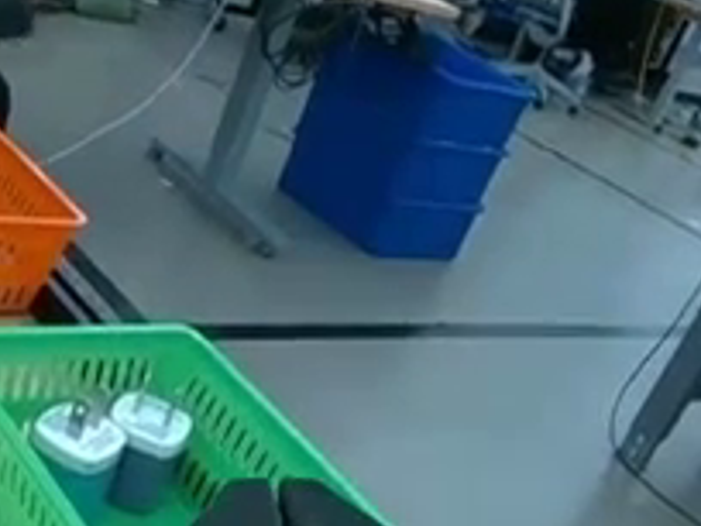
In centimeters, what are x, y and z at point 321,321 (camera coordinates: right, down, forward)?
(-8.5, 14.9, 279.4)

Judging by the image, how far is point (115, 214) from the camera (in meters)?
2.906

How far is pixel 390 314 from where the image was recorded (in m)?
3.005

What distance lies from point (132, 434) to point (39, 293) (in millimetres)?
142

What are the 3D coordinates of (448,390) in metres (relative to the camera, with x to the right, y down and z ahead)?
(0.219, 0.308, 2.719)

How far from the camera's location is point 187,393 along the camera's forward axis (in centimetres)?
43.2

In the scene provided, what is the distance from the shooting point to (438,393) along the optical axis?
267.5 cm

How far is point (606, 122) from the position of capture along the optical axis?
584.8cm

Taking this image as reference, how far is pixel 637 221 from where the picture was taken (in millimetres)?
4766

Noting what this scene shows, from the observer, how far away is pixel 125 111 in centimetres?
371.7

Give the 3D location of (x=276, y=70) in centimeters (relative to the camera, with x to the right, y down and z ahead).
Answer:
(-22.6, -54.6, 322.8)

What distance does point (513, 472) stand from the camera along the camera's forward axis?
2.457 meters

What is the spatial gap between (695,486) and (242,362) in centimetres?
111.7

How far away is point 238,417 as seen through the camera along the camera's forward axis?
41.5cm
